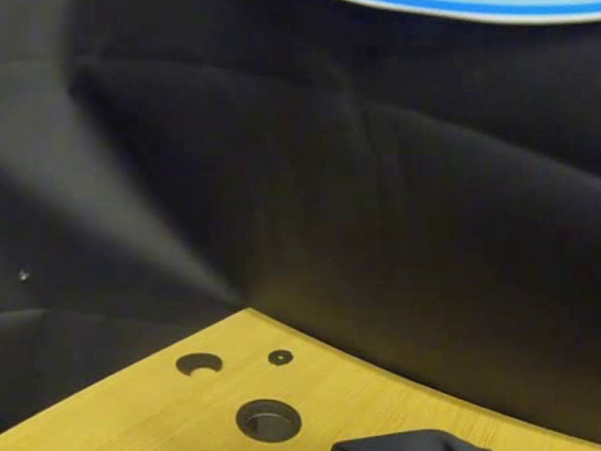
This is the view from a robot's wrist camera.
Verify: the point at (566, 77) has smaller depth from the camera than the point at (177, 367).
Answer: yes
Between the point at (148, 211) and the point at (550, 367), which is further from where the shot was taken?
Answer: the point at (148, 211)
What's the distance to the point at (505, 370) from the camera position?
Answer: 292 millimeters
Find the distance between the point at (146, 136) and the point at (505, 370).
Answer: 426 millimeters
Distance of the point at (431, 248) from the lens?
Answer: 281 millimeters
